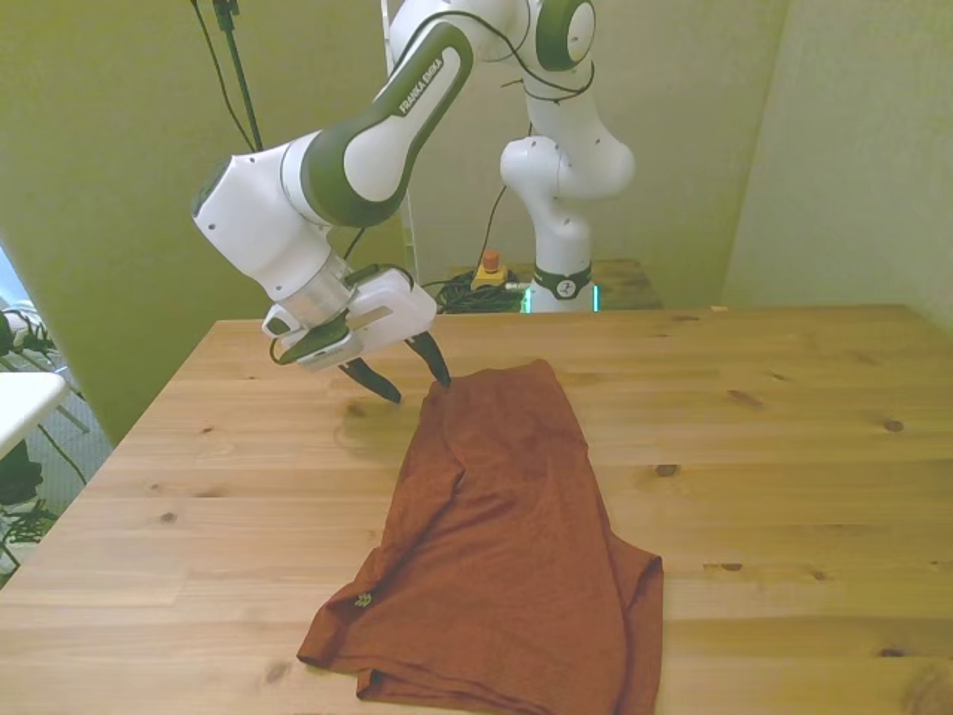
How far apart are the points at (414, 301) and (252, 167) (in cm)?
20.9
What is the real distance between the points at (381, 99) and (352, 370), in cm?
33.0
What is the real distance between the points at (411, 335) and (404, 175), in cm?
18.7
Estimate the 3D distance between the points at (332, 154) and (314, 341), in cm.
25.3
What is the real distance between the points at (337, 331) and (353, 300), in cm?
6.4
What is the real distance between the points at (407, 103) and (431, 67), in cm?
5.4
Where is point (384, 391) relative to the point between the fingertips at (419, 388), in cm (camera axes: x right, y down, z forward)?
-4.6, 0.4, 0.4
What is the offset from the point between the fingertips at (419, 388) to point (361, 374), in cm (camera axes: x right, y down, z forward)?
-7.3, -1.8, -2.0
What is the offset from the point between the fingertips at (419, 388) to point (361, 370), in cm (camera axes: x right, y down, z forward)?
-7.2, -2.4, -2.4
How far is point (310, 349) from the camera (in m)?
0.723
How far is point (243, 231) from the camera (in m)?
0.571
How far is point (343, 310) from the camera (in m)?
0.658
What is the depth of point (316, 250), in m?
0.620
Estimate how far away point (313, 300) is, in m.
0.626
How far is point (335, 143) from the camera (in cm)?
53.4
